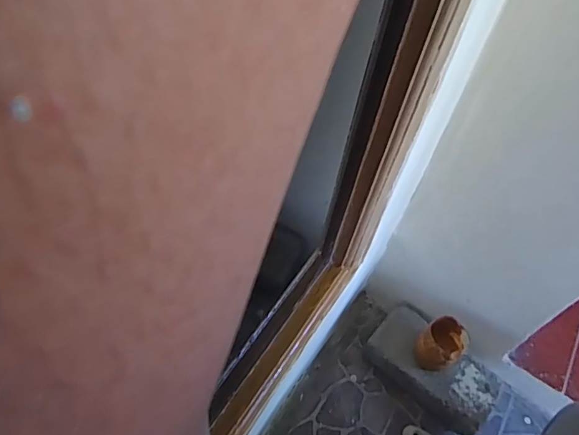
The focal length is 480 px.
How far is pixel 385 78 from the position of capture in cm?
35.5

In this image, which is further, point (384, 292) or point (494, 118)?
point (384, 292)

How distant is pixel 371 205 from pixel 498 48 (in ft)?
0.649

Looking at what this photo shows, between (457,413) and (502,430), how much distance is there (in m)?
0.113

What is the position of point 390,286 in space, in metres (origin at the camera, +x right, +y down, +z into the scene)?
(0.181, 0.123, 0.875)

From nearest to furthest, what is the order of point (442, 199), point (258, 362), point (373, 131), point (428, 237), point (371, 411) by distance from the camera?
point (373, 131), point (258, 362), point (442, 199), point (428, 237), point (371, 411)

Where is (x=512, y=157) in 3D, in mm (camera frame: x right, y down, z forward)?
(256, -70, 554)

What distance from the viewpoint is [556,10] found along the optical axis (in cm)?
42.1

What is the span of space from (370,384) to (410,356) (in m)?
0.087

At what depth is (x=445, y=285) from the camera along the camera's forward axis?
777mm

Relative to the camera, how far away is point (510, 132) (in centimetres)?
53.1

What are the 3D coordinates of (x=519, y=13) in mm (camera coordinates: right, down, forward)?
(211, -187, 433)

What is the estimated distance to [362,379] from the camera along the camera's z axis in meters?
0.840

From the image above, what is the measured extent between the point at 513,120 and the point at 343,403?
0.526 metres

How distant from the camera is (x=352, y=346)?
867 mm

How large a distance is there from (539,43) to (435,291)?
0.451 metres

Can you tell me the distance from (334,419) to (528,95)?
0.569 metres

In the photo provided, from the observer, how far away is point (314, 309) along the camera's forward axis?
55.5cm

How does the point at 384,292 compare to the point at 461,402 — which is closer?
the point at 461,402

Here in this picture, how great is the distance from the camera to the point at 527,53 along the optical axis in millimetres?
461

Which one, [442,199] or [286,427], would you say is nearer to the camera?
[442,199]

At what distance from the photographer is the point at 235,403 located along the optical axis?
0.487 meters

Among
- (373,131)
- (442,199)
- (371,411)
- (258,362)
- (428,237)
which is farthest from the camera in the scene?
(371,411)
